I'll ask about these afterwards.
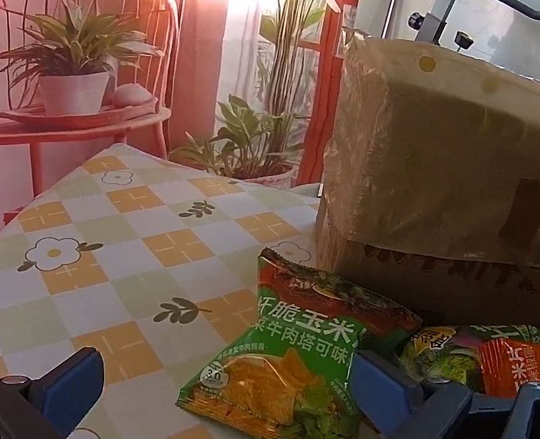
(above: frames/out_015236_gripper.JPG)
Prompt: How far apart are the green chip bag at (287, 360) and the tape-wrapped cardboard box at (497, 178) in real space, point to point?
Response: Approx. 17.8 cm

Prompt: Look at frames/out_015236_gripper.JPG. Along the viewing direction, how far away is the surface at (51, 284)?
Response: Approx. 36.1 cm

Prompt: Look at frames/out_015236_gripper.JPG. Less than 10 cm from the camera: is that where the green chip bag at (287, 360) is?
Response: No

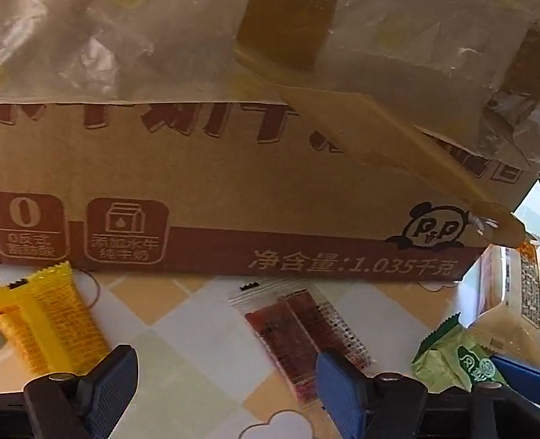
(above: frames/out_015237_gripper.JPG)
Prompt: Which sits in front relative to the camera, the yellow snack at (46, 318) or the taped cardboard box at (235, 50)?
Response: The taped cardboard box

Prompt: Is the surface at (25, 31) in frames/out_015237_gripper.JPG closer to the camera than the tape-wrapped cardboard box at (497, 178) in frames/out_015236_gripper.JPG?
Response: Yes

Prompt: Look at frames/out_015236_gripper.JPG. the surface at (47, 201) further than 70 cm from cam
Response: No

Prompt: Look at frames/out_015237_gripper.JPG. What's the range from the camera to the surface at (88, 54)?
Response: Approx. 12.8 cm

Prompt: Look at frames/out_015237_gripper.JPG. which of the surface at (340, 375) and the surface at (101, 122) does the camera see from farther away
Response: The surface at (101, 122)

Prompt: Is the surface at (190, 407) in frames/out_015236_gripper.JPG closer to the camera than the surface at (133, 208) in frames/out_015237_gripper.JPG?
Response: No

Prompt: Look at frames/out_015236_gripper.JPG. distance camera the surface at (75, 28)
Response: Approx. 72.7 cm

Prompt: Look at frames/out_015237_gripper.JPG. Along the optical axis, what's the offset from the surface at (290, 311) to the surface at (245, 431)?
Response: Approx. -4.9 cm

